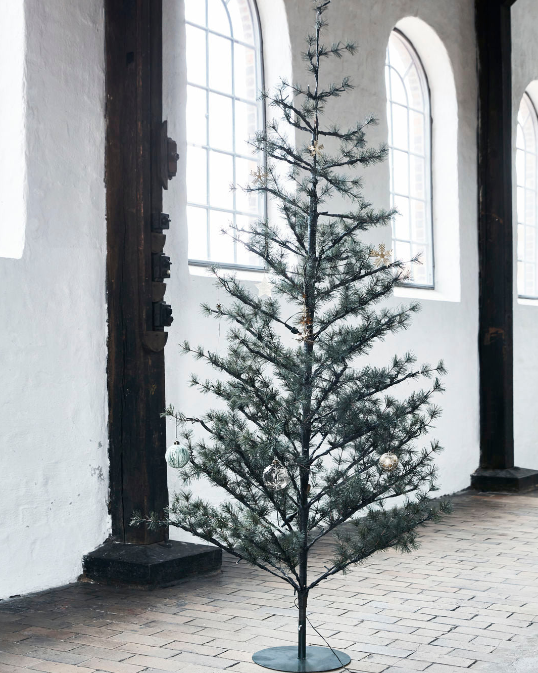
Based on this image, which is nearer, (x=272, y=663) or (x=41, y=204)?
(x=272, y=663)

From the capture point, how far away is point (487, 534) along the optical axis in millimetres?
5854

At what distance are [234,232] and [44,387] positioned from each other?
1987 millimetres

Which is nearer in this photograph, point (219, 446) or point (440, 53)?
point (219, 446)

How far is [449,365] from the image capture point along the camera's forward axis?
24.8 feet

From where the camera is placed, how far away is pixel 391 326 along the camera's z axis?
10.7 ft

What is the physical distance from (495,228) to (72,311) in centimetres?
446

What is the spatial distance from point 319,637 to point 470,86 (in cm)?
563

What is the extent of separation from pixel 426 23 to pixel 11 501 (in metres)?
5.18

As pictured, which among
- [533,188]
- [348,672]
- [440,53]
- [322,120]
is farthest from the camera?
[533,188]

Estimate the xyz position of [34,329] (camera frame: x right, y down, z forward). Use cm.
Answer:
(-108, -3, 438)

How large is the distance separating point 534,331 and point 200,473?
250 inches

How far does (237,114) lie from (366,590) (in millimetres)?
3103

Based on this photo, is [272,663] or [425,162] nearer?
[272,663]

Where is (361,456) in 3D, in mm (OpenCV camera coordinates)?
(320, 412, 3269)

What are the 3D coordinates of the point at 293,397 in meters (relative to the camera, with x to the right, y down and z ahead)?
(0.08, 0.21, 3.25)

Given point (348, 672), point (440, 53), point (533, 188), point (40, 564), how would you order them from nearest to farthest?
1. point (348, 672)
2. point (40, 564)
3. point (440, 53)
4. point (533, 188)

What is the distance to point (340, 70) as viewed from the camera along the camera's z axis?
6.47 meters

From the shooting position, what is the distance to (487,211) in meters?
7.99

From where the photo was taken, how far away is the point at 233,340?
337 centimetres

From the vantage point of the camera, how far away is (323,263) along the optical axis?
3.30 meters

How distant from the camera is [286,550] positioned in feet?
10.7

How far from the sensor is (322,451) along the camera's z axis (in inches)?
242
